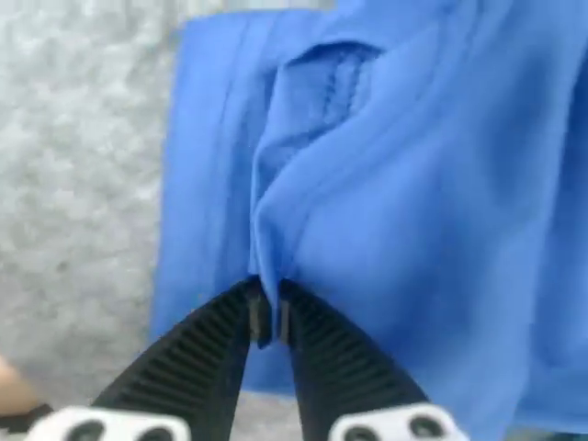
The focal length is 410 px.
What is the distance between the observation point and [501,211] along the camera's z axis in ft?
0.364

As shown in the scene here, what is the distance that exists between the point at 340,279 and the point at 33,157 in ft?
0.282

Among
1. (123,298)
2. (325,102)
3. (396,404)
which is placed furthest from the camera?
(123,298)

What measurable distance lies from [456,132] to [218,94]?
2.38 inches

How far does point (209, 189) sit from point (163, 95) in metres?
0.025

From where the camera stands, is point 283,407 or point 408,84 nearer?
point 408,84

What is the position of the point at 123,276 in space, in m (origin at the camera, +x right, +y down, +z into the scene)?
(-0.052, 0.016, 0.120)

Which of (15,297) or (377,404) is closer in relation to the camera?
(377,404)

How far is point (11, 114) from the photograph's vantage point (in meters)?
0.100

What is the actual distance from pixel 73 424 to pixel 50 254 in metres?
0.062

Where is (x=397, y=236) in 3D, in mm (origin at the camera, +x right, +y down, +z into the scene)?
(26, 4, 114)

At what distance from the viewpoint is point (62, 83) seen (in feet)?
0.322

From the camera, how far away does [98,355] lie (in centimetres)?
13.0

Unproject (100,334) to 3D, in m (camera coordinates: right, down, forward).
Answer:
(-0.062, 0.035, 0.127)

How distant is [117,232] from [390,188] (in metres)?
0.076

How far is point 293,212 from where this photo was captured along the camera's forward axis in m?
0.111

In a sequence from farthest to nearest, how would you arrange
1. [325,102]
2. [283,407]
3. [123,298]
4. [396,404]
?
[283,407]
[123,298]
[325,102]
[396,404]

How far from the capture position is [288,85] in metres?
0.099

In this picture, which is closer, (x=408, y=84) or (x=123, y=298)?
(x=408, y=84)

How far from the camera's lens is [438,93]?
10.2cm

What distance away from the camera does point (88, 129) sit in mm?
103

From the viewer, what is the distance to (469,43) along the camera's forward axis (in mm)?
99

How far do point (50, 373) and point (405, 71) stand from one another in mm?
138
